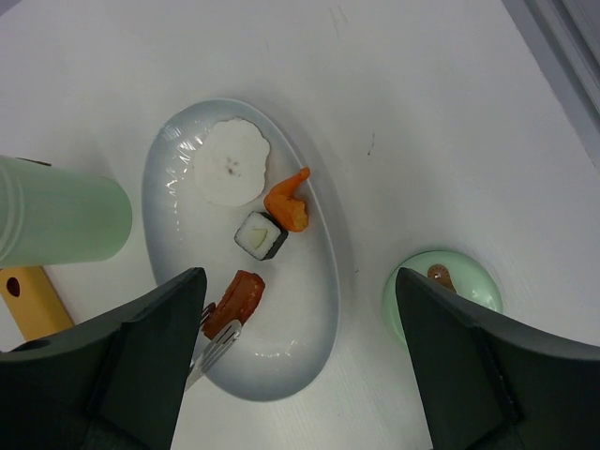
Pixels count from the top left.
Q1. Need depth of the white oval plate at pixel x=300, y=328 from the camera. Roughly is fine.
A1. About 381mm from the camera.

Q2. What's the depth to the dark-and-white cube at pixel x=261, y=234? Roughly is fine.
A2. I'd estimate 373mm.

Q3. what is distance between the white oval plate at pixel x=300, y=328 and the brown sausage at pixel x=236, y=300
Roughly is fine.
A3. It's about 81mm.

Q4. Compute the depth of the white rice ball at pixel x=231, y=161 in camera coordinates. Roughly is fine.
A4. Roughly 390mm.

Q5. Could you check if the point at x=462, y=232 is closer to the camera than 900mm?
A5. yes

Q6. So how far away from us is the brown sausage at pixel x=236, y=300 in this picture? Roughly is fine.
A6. It's roughly 339mm from the lens.

